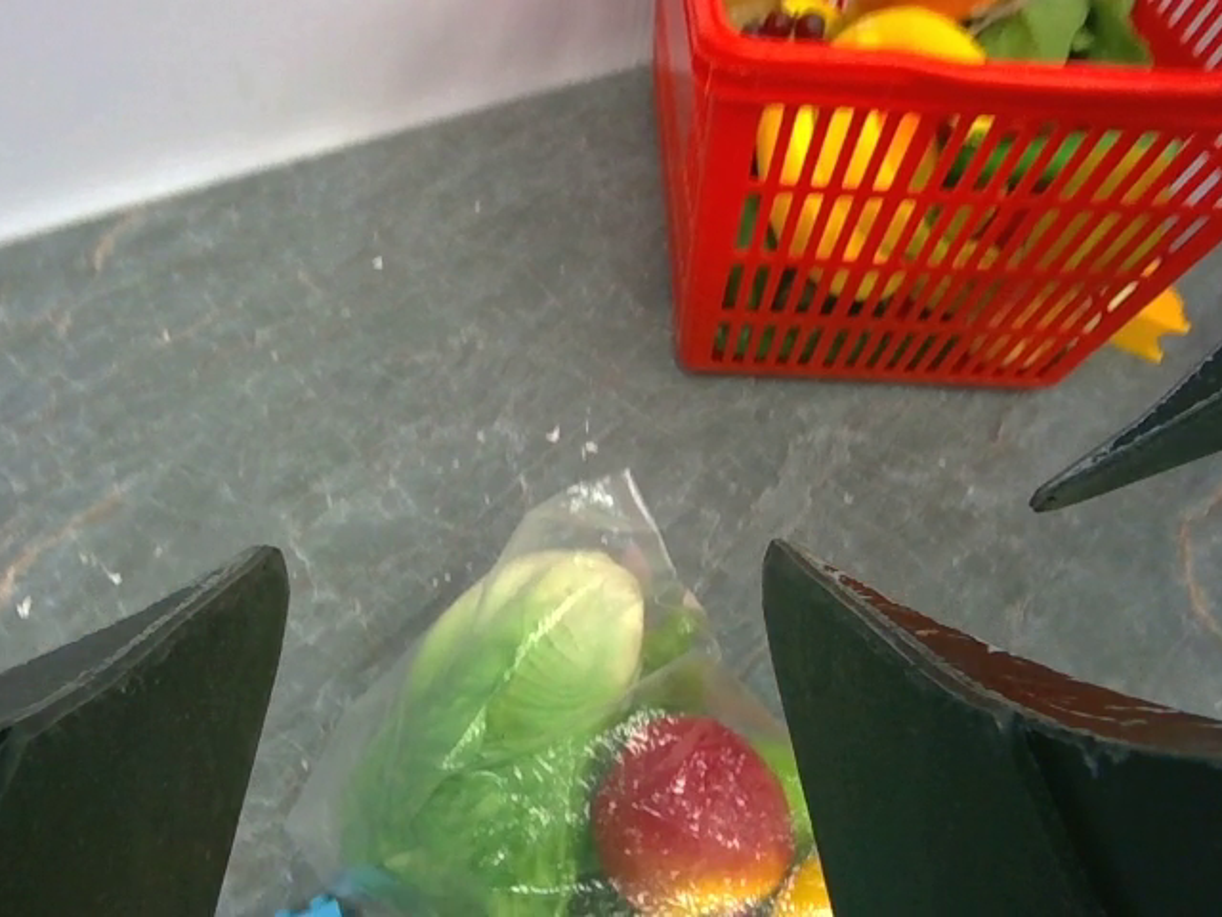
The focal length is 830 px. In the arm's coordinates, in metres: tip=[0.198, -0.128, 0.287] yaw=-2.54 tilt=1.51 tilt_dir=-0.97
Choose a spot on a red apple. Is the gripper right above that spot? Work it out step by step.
Red apple: pixel (690, 810)
Spot straight below the gripper: (515, 802)
Offset right in the picture ≈ 0.062 m
Offset up in the picture ≈ -0.002 m
Picture right, in the arm's axes = (cos(yaw), sin(yaw)) = (cos(-2.54), sin(-2.54)) = (-0.824, -0.566)
Picture up, in the arm's axes = (-sin(yaw), cos(yaw)) = (0.566, -0.824)
Move = offset right * picture right + offset up * picture up = 0.062 * (-0.824, -0.566) + (-0.002) * (0.566, -0.824) = (-0.052, -0.033) m
Target = tip + move = (0.198, -0.128) + (-0.052, -0.033) = (0.146, -0.161) m
Distance to move = sqrt((-0.052)^2 + (-0.033)^2) = 0.062 m
Lined up (within 0.02 m)? 0.062 >= 0.02, so no
